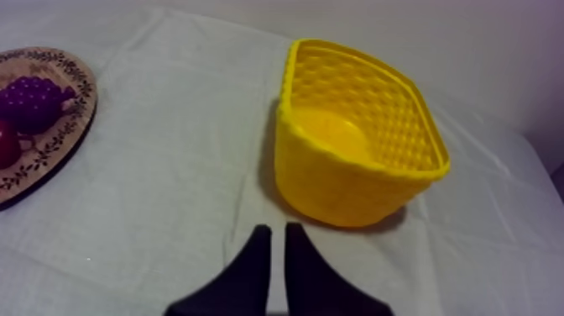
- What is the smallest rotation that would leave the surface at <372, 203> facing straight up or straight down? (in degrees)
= 82
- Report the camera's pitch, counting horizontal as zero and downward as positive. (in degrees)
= 44
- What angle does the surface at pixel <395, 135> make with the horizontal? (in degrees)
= 74
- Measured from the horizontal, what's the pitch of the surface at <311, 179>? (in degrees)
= 80
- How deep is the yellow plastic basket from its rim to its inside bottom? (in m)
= 0.11
